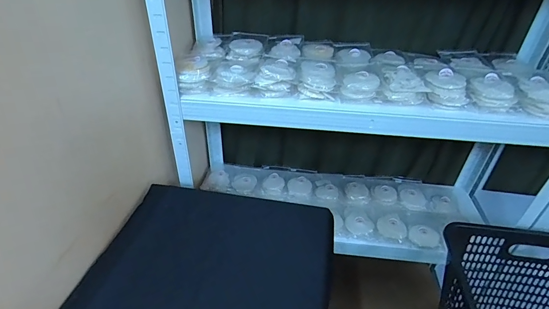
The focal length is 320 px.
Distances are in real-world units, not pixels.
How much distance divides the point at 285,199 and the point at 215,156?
0.998ft

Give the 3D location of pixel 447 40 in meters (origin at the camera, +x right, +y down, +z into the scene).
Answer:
(0.462, -0.305, 0.846)

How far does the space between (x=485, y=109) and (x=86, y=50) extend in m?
0.749

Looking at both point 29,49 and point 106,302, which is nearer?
point 29,49

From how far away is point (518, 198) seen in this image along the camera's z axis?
103.1cm

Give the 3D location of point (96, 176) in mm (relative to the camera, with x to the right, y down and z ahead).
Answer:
(-309, 39, 550)

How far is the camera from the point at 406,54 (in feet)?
2.732

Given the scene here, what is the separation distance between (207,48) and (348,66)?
1.168 feet

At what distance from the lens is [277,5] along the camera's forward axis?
84.7 centimetres

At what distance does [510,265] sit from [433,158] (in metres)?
0.379

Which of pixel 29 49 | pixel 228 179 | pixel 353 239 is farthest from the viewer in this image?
pixel 228 179

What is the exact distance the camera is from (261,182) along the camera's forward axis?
3.470 feet

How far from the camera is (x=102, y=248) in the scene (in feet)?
1.851

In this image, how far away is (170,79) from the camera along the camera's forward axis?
2.151 ft

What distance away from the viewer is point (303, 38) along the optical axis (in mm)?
849

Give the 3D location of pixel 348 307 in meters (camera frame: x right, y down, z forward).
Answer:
(0.295, 0.608, 1.258)

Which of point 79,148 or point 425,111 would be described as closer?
point 79,148

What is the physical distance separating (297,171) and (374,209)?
290mm

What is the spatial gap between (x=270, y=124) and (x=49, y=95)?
427mm

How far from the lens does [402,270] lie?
4.033 feet

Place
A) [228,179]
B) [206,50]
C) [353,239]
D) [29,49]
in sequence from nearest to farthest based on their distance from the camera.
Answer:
[29,49], [206,50], [353,239], [228,179]

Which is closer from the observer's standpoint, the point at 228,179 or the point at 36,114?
the point at 36,114

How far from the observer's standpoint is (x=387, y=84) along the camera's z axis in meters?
0.663
